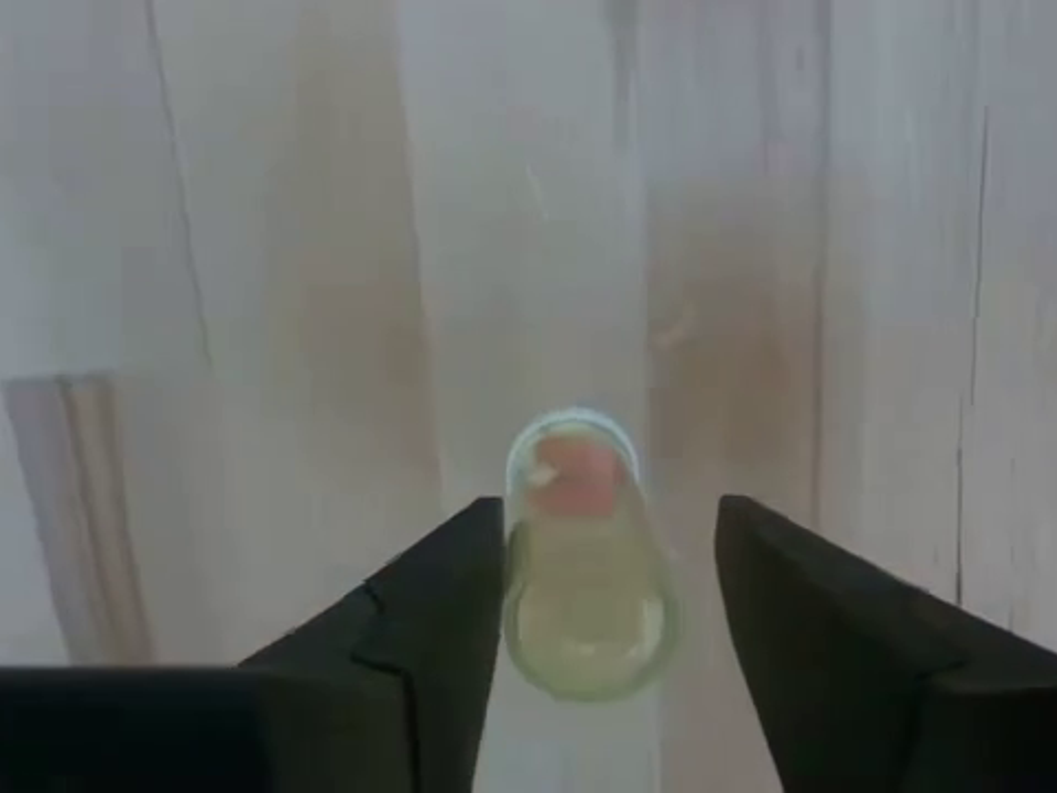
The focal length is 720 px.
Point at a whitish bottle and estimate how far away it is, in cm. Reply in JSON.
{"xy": [586, 558], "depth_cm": 12.2}
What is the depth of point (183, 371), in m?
0.14
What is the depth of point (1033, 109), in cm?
13.3
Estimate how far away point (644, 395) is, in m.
0.14
